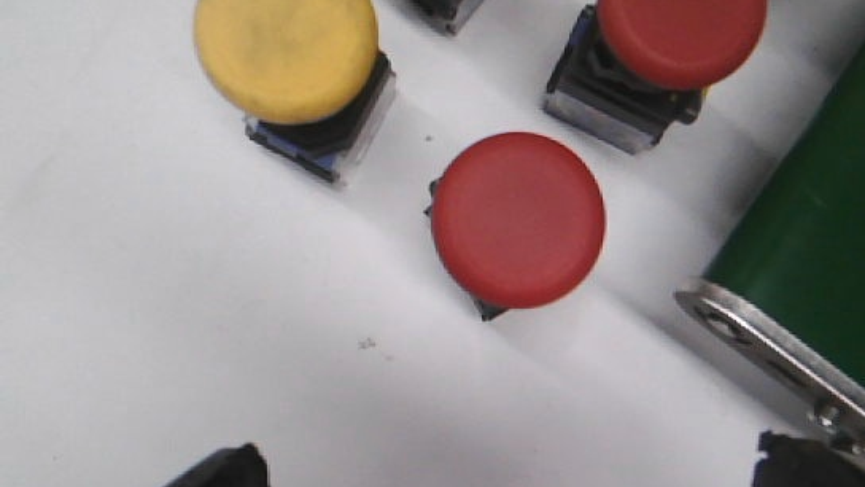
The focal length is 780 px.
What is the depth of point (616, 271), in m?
0.25
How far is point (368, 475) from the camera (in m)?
0.24
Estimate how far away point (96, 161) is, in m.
0.23
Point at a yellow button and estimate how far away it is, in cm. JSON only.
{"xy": [283, 35], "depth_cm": 16.4}
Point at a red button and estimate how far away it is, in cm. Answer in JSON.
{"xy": [517, 210], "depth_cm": 16.7}
